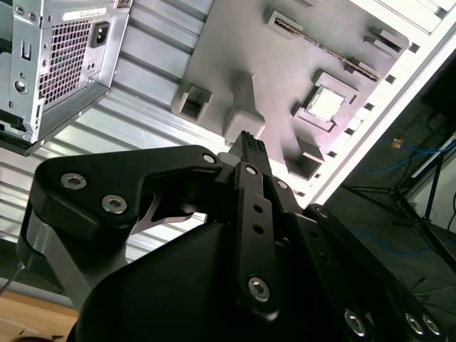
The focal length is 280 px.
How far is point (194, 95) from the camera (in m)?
0.35
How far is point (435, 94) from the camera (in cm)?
115.6
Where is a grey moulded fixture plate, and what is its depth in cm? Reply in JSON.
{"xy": [268, 65], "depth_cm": 33.7}
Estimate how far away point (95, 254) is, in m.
0.07
